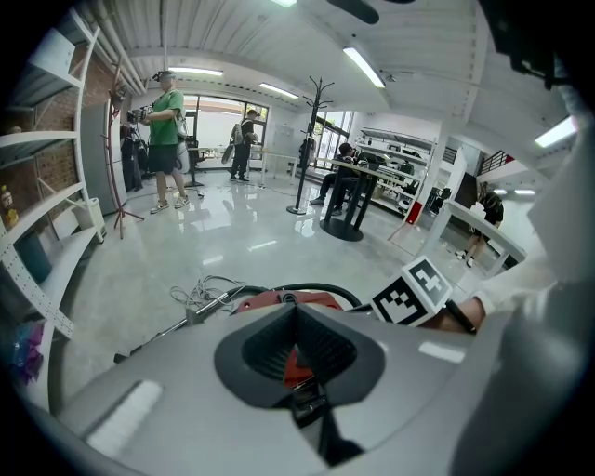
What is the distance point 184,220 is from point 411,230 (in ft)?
11.63

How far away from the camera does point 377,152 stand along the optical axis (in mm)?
2900

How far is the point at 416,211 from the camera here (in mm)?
2492

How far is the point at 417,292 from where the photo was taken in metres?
0.13

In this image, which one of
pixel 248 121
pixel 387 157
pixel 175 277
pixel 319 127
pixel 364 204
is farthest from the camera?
pixel 319 127

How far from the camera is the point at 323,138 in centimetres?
499.0

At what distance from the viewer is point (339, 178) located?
4.754 feet

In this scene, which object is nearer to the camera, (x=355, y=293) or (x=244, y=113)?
(x=355, y=293)

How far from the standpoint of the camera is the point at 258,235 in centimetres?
124.1

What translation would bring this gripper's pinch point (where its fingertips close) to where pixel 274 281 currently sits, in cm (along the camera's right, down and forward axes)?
(-13.8, 19.9, 73.6)

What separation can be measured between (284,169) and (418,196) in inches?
178.50

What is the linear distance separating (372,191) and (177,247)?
1.95 metres

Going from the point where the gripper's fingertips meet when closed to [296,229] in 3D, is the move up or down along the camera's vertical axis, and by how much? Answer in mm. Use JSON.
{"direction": "up", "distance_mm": 173}

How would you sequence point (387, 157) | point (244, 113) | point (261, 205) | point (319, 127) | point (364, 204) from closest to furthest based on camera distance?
point (364, 204)
point (261, 205)
point (387, 157)
point (244, 113)
point (319, 127)

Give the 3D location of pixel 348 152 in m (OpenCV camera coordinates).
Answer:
(0.784, -1.315, 1.829)

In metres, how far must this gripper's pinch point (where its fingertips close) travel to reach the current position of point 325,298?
0.26

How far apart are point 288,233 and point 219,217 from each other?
0.78m

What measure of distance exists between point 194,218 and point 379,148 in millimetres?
3830

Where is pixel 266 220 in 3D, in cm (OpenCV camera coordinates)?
(-32.0, -21.6, 150.1)

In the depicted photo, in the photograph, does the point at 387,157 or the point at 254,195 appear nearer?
the point at 254,195

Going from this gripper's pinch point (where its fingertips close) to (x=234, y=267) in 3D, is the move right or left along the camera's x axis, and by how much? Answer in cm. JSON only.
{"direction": "left", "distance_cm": 41.2}

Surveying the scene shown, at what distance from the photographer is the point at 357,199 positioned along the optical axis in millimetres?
1231

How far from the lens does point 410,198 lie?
8.625ft

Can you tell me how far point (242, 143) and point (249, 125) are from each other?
411mm

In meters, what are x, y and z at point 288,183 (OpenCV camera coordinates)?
(-0.180, -1.452, 3.414)

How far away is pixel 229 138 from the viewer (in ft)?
12.56

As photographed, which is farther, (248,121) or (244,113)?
(244,113)
